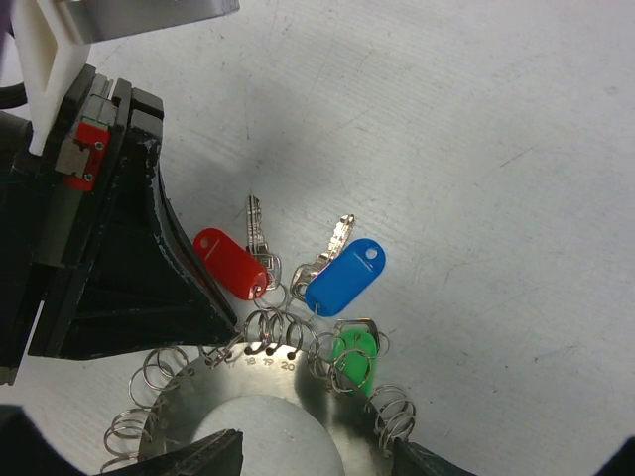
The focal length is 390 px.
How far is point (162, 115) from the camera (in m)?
0.115
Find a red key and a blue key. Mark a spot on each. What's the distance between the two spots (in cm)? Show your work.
Red key: pixel (230, 263), depth ≈ 19.6 cm
Blue key: pixel (360, 263), depth ≈ 19.3 cm
Offset across the image ≈ 6.5 cm
Depth offset = 19.6 − 19.3 = 0.3 cm
Total distance = √(offset across the image² + depth offset²) = √(6.5² + 0.3²) = 6.5 cm
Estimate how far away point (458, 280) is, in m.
0.188
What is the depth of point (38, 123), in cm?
8.9
